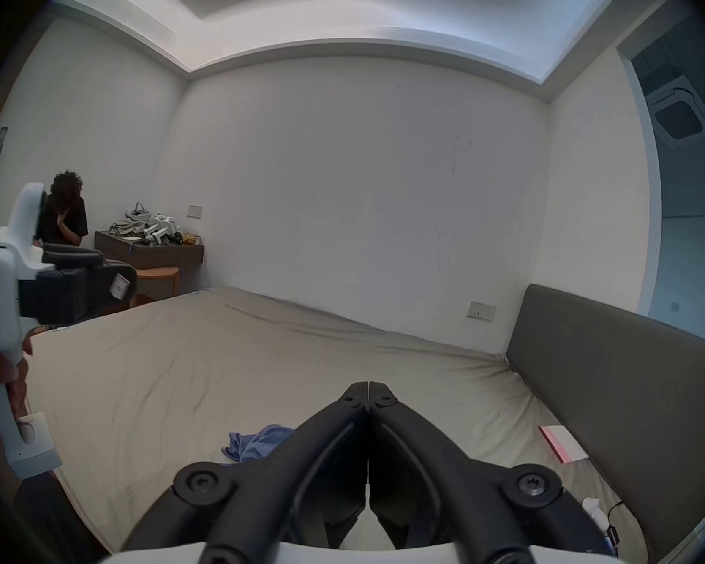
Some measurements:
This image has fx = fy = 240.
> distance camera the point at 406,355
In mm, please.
Roughly 1133 millimeters from the viewpoint.
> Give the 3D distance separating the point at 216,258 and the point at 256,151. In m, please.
Close to 0.842 meters.
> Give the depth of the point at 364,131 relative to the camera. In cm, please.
About 132.2 centimeters.
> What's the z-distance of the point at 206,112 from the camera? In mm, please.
About 1517 millimeters.
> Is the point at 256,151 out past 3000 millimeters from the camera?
Nope
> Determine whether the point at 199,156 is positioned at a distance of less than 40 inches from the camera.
Nope
